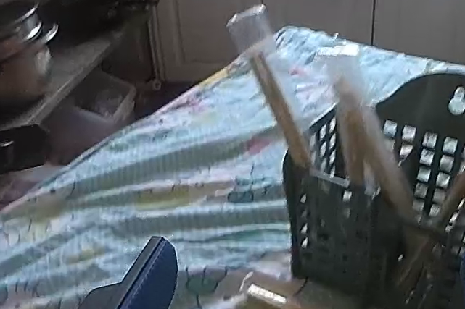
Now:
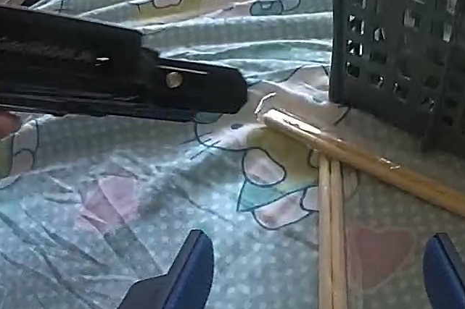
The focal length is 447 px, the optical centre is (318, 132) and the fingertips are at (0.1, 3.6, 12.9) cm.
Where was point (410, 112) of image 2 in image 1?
[349, 282]
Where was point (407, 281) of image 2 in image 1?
out of view
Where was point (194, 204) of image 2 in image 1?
out of view
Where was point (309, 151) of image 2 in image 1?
out of view
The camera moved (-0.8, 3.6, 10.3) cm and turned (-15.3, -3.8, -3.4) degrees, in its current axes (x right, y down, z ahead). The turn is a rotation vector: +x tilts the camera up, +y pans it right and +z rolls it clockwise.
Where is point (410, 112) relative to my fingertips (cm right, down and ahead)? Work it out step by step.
Same point in image 1: (349, 282)
Lens distortion: too large to triangulate
Estimated depth ≈ 22.6 cm
Right of the camera = (x - centre x) * depth / focal length = (410 - 318) * 22.6 / 447 = 4.7 cm
Down from the camera = (y - centre y) * depth / focal length = (112 - 132) * 22.6 / 447 = -1.0 cm
Offset = (right, down, depth) - fingertips = (4.7, -1.0, 22.6) - (0.1, 3.6, 12.9) = (4.6, -4.6, 9.7) cm
Between the fingers? no
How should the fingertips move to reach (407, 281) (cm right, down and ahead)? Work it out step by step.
Same point in image 1: out of view, so can't triangulate
Estimated depth ≈ 17.7 cm
Right of the camera ≈ 3.7 cm
Down from the camera ≈ 6.3 cm
Offset = (right, down, depth) - fingertips = (3.7, 6.3, 17.7) - (0.1, 3.6, 12.9) = (3.6, 2.7, 4.8) cm
Between the fingers? no
